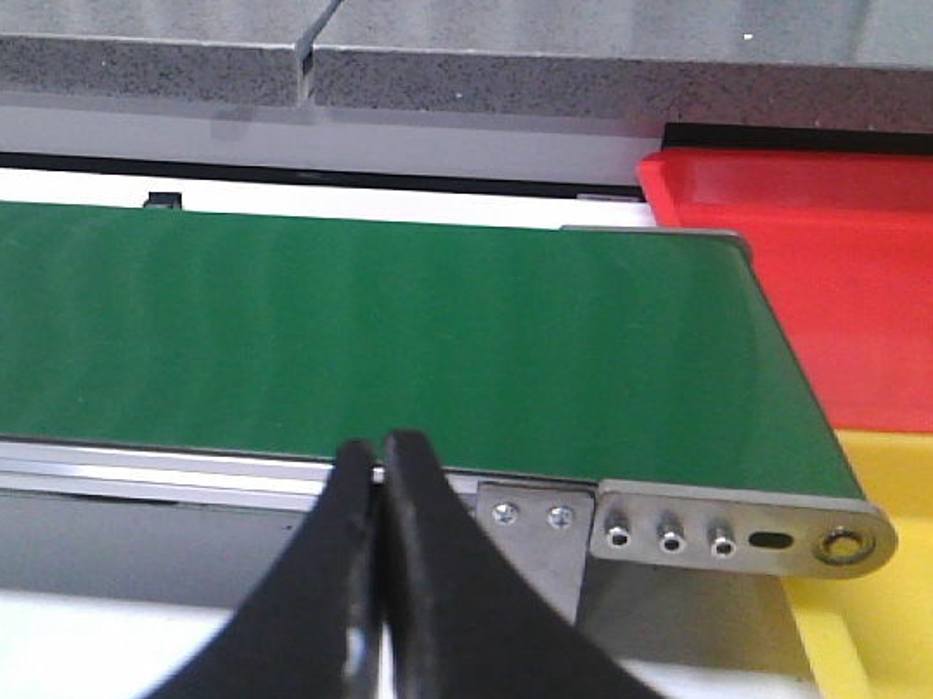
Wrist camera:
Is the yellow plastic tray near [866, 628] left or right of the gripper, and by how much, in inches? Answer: 6.3 inches to the right
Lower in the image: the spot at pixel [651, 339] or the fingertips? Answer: the fingertips
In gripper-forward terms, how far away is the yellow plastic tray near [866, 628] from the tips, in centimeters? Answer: approx. 12.9 centimeters
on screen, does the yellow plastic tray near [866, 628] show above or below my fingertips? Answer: below
